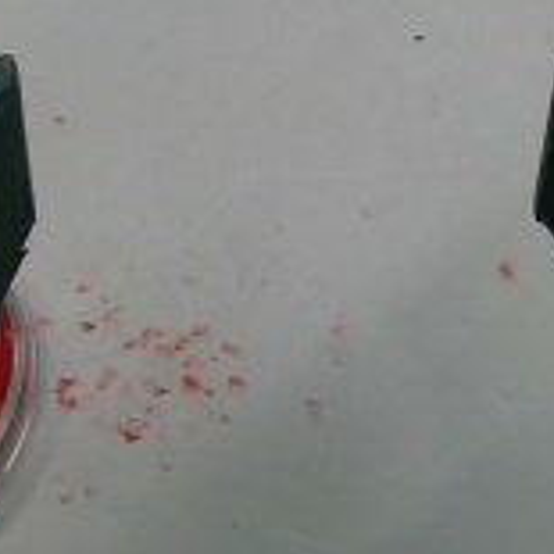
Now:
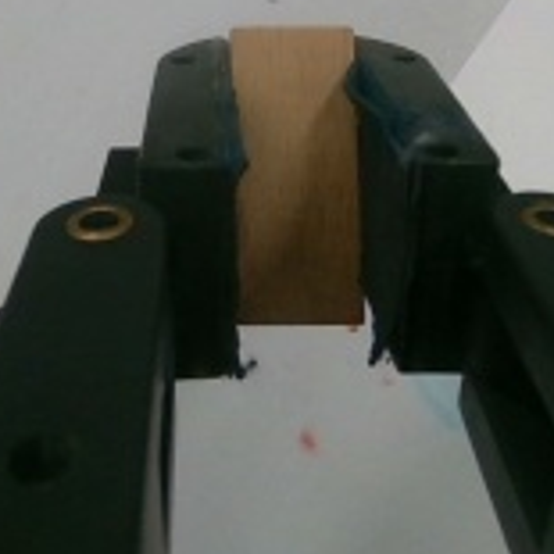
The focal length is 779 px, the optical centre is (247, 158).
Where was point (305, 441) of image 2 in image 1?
[504, 268]
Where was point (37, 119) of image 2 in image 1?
[278, 4]
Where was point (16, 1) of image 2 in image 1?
out of view
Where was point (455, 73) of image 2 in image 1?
out of view
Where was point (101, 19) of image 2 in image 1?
out of view
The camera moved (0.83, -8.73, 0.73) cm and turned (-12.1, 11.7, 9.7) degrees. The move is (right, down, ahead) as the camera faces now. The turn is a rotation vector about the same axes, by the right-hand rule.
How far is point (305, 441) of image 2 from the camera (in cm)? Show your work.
Match in image 1: (504, 268)
Lens distortion: small
Corrected for the turn = (504, 268) rotated by (12.1, -11.7, -9.7) degrees = (337, 72)
Parallax in y = 72 - 441 = -369 px
Pixels from centre = 72 - 158 = -86 px
Depth = (focal length * move down - pixels from centre * move ahead) / parallax = (779 * (-8.73) - (-86) * 0.73) / (-369) = (-6800.67 - (-62.78)) / (-369) = -6737.89 / (-369) = 18.3 cm
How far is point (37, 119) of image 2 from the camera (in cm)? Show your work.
Match in image 1: (278, 4)
Lens distortion: small
Corrected for the turn = (278, 4) rotated by (12.1, -11.7, -9.7) degrees = (71, -170)
Parallax in y = -170 - 119 = -289 px
Pixels from centre = -170 - 158 = -328 px
Depth = (focal length * move down - pixels from centre * move ahead) / parallax = (779 * (-8.73) - (-328) * 0.73) / (-289) = (-6800.67 - (-239.44)) / (-289) = -6561.23 / (-289) = 22.7 cm
